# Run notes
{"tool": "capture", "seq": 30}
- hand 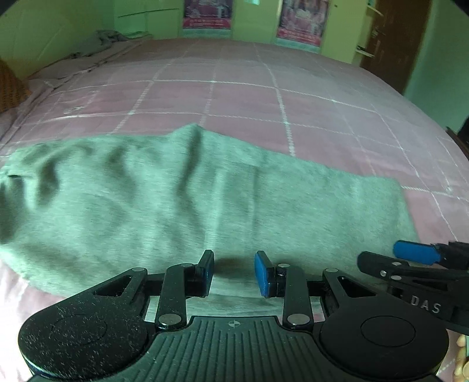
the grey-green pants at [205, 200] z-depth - 22.9 centimetres.
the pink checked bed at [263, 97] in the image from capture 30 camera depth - 43.2 centimetres.
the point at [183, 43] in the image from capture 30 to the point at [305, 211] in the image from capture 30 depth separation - 64.0 centimetres.
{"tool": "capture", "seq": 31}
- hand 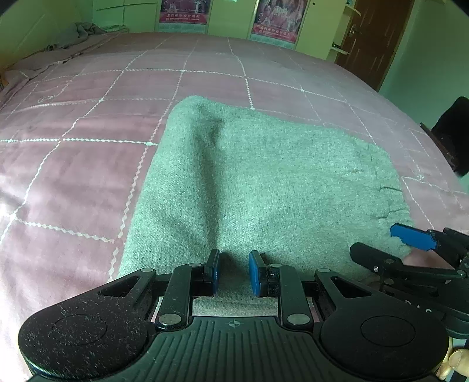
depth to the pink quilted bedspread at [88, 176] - 18.6 centimetres.
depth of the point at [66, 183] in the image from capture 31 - 17.4 centimetres.
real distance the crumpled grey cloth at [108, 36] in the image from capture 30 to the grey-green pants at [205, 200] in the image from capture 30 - 124.7 centimetres.
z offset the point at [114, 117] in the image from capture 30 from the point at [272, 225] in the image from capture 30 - 13.6 centimetres.
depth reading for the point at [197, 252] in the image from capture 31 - 13.7 centimetres.
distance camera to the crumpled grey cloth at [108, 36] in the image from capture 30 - 78.5 centimetres.
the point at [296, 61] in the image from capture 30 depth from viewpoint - 75.2 centimetres.
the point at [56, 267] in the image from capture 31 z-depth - 12.3 centimetres.
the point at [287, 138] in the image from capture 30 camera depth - 33.9 centimetres.
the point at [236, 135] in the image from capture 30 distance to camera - 33.1 centimetres.
